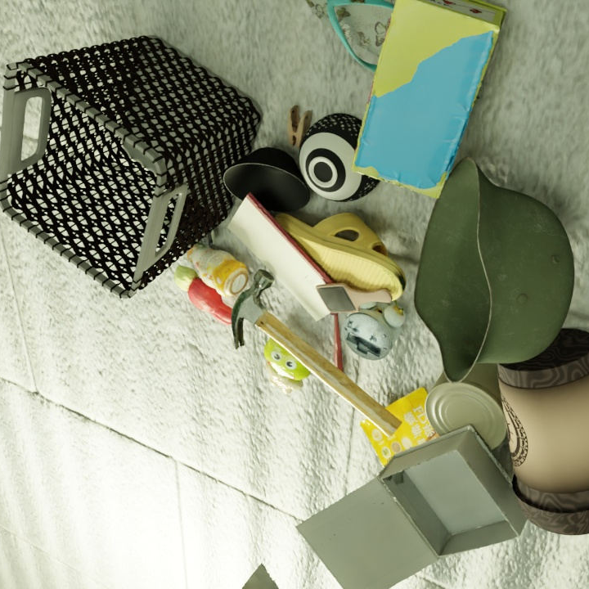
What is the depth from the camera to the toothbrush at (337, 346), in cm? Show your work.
Edges: (337, 313), (339, 370)
Physical span parallel to the image plane ~ 9.1 cm
Apparent span = sqrt((339 - 337)**2 + (370 - 313)**2) = 57 px
Focal length ~ 750 px
Depth = focal length * physical span / apparent span = 750 * 9.1 / 57 = 119.7 cm
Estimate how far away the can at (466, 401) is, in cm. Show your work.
Edges: (490, 363), (490, 449)
Physical span parallel to the image plane ~ 12.6 cm
Apparent span = 449 - 363 = 86 px
Depth = focal length * physical span / apparent span = 750 * 12.6 / 86 = 109.9 cm
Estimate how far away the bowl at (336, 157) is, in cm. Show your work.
Edges: (338, 113), (338, 201)
Physical span parallel to the image plane ~ 11.9 cm
Apparent span = 201 - 113 = 88 px
Depth = focal length * physical span / apparent span = 750 * 11.9 / 88 = 101.4 cm
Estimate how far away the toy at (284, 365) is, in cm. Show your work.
Edges: (263, 350), (302, 385)
Physical span parallel to the image plane ~ 8.9 cm
Apparent span = sqrt((302 - 263)**2 + (385 - 350)**2) = 52 px
Depth = focal length * physical span / apparent span = 750 * 8.9 / 52 = 128.4 cm
